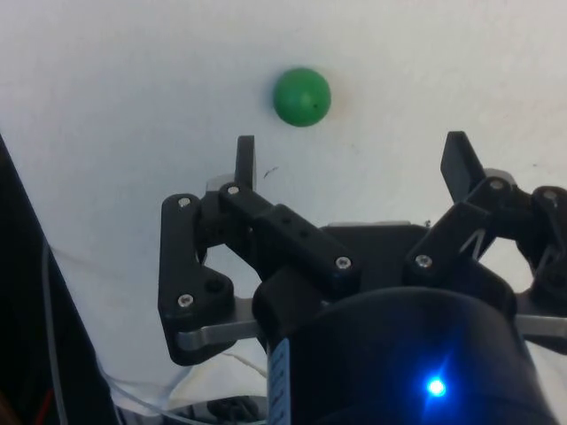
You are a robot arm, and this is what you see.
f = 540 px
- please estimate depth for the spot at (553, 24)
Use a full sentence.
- The spot at (553, 24) has a depth from the camera of 0.381 metres.
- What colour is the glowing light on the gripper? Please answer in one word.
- Blue
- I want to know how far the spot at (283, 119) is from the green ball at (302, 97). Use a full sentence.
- Taking depth into account, the spot at (283, 119) and the green ball at (302, 97) are 0.025 metres apart.
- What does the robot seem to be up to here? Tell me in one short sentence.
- It seems to be reaching toward a small ball, perhaps to pick it up.
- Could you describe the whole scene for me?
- A black robotic gripper with two open fingers is seen from above, over a pale, lightly marked surface. A small round ball lies just beyond the fingers. Along the left and lower edges there is a dark area with some cables.
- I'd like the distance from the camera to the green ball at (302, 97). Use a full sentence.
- The camera sees the green ball at (302, 97) at a depth of 0.389 metres.
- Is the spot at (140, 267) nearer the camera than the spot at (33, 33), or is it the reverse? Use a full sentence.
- Comparing the spot at (140, 267) and the spot at (33, 33), the smaller distance from the camera belongs to the spot at (33, 33).
